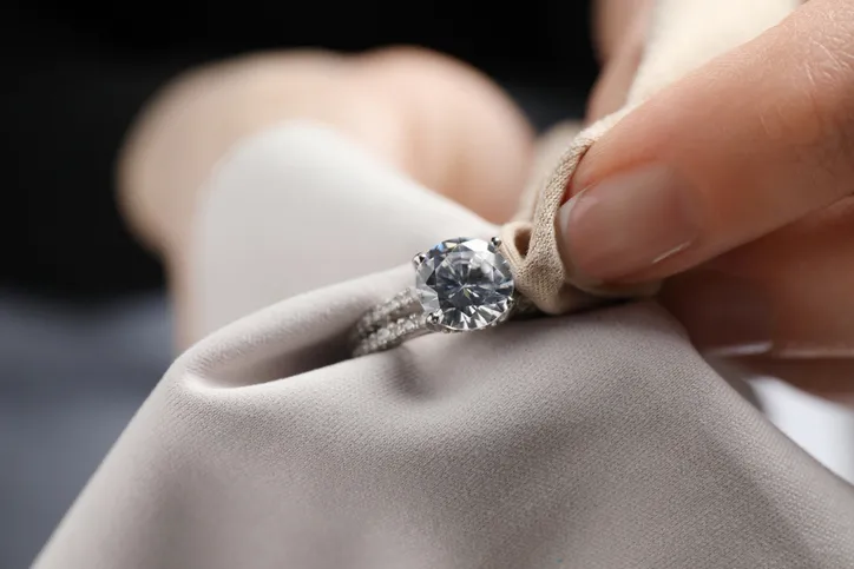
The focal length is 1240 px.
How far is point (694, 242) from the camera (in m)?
0.10
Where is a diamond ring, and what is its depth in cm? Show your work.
Location: (446, 296)
Endpoints: (352, 338), (507, 268)
Apparent span = sqrt((507 - 352)^2 + (338 - 268)^2) = 170 px
True span: about 1.4 cm
Distance = focal length * true span / apparent span = 1240 * 1.4 / 170 = 10.2 cm
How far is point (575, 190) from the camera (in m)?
0.10
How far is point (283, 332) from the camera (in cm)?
10.8
